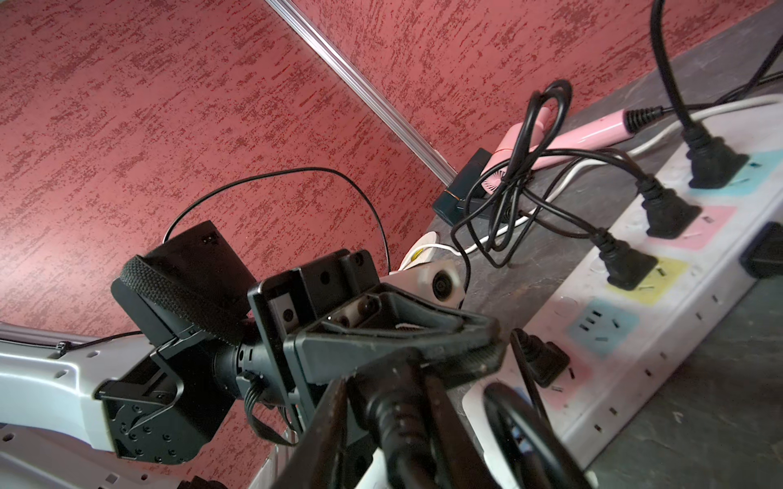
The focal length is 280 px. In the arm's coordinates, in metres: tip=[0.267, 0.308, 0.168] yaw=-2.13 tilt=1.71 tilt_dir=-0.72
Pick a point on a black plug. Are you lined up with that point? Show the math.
Black plug: pixel (394, 410)
Spot straight below the gripper: below the picture
Error right in the picture ~ 0.009 m
Error up in the picture ~ -0.017 m, after correcting for the viewing angle (in raw pixels, the point is above the landing spot)
Picture right, in the arm's axes = (cos(yaw), sin(yaw)) = (cos(-2.13), sin(-2.13)) = (-0.531, -0.848)
Picture up, in the arm's axes = (-sin(yaw), cos(yaw)) = (0.848, -0.531)
Move = error right * picture right + error up * picture up = 0.009 * (-0.531, -0.848) + (-0.017) * (0.848, -0.531) = (-0.019, 0.001) m
Target = tip + move = (0.267, 0.308) + (-0.019, 0.001) = (0.248, 0.309) m
Distance to move = sqrt((-0.019)**2 + 0.001**2) = 0.019 m
Lined up (within 0.02 m)? 0.019 < 0.02, so yes
